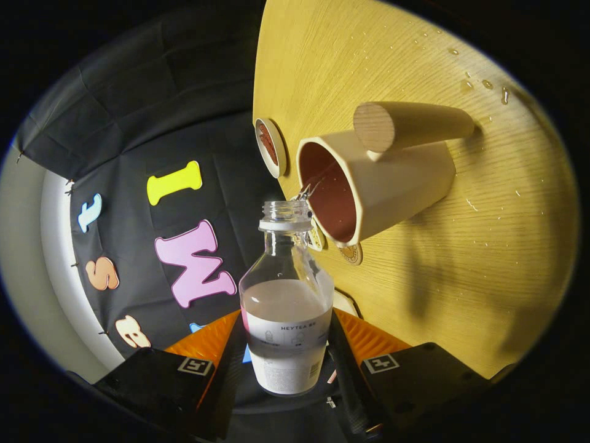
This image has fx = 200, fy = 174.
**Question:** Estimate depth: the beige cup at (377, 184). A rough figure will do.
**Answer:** 8 centimeters

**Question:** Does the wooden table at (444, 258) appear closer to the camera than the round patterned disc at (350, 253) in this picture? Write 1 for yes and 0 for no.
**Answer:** 1

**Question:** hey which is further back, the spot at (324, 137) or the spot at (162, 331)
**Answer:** the spot at (162, 331)

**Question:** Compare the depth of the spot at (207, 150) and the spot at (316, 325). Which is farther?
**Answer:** the spot at (207, 150)

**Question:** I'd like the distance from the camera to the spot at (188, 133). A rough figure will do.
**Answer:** 84 centimeters

